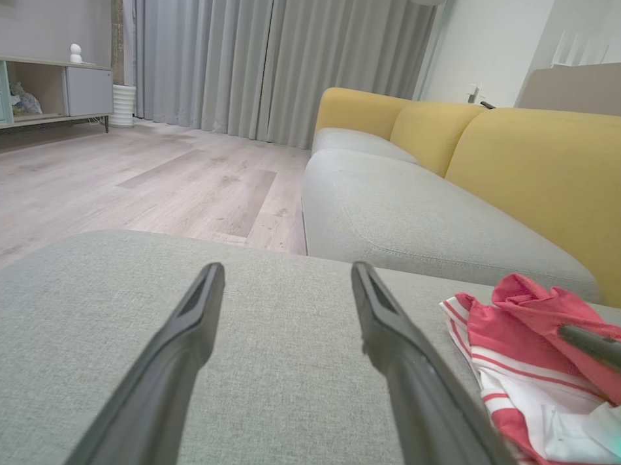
Q: How far away from the viewer does pixel (x=194, y=323) sit (m)?
A: 0.08 metres
Q: Looking at this photo, what's the depth of pixel (x=253, y=315) (m)?
A: 0.28 metres
Q: Range to pixel (x=369, y=36) (m)?
A: 3.27 metres
Q: What's the camera depth reading for pixel (x=286, y=155) (m)?
A: 3.08 metres
Q: Could you figure out which of pixel (x=160, y=383) and pixel (x=480, y=55) is farther away?
A: pixel (x=480, y=55)
